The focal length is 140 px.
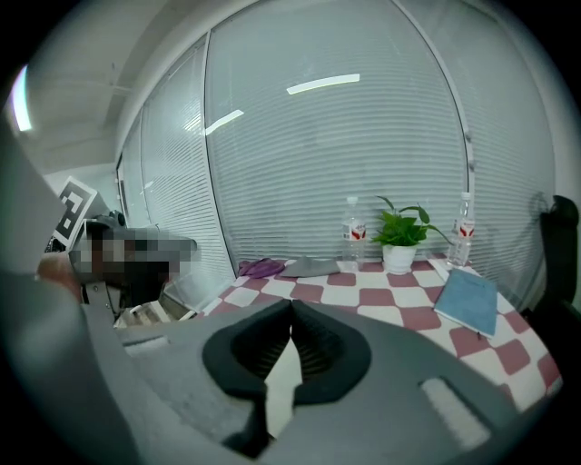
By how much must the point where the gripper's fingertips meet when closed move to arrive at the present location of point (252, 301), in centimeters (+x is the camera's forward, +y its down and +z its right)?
(23.9, 13.6, -9.8)

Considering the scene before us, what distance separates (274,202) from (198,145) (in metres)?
0.55

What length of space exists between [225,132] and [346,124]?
52.4cm

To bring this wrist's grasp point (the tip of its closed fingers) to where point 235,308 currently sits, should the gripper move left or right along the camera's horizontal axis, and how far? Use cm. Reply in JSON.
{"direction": "left", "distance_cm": 14.1}

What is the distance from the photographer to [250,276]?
18.46 inches

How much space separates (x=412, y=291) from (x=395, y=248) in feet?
0.39

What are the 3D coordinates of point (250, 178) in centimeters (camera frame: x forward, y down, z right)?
(55.0, -23.2, -17.5)

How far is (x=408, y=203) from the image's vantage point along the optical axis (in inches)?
15.02

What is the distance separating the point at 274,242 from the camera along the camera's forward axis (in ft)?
1.98

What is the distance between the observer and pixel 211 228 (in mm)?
705

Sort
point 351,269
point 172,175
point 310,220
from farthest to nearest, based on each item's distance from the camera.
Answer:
point 172,175 > point 310,220 > point 351,269

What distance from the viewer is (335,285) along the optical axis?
14.22 inches

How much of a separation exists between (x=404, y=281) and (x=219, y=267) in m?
0.90

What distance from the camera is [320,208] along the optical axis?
0.49m

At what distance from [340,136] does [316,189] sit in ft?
0.67

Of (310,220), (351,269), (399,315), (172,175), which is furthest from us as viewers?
(172,175)

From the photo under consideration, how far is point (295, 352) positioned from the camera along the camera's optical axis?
0.639 ft

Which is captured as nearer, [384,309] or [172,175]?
[384,309]

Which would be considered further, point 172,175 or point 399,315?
point 172,175

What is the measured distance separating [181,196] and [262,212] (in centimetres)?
62.7

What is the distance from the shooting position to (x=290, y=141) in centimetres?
45.1

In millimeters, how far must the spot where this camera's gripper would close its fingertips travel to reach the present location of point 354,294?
284

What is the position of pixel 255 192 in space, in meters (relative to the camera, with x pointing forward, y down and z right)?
(0.561, -0.174, -0.152)

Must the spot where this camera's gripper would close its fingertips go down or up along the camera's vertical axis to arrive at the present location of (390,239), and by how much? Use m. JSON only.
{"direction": "up", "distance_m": 0.035}

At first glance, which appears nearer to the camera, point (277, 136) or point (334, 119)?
point (334, 119)

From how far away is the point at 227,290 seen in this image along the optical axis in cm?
41.0

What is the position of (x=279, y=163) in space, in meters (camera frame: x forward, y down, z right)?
(0.492, -0.264, -0.046)
